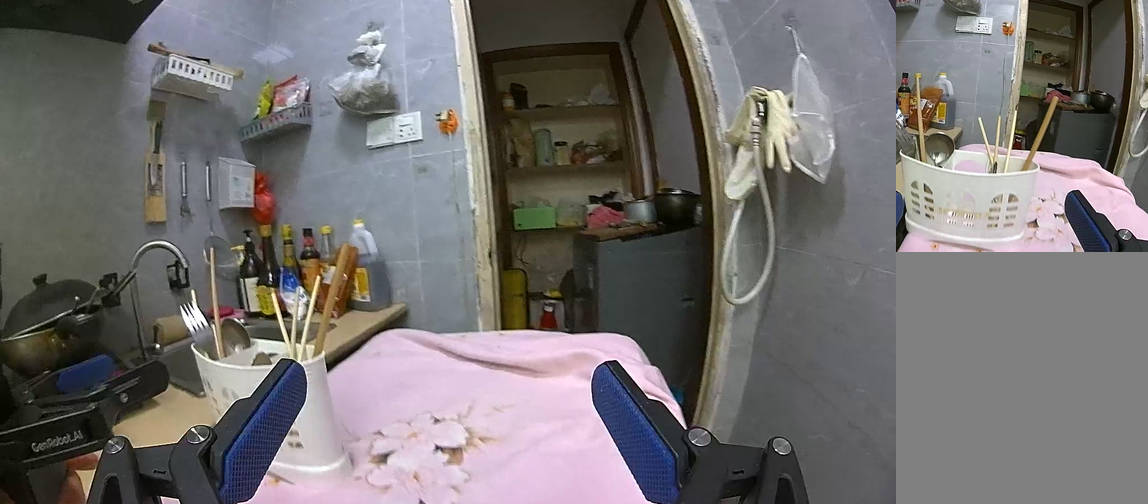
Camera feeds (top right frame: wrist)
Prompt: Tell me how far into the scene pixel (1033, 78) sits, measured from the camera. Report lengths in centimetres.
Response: 225.5 centimetres

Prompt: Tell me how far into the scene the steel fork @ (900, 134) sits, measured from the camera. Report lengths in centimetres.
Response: 22.7 centimetres

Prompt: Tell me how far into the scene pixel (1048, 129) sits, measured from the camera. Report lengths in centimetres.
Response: 154.4 centimetres

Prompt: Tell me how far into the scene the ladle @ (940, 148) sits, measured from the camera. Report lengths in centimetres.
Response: 25.8 centimetres

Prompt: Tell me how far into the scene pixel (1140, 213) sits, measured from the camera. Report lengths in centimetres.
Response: 37.3 centimetres

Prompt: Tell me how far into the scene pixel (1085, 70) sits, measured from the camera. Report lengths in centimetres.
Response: 209.8 centimetres

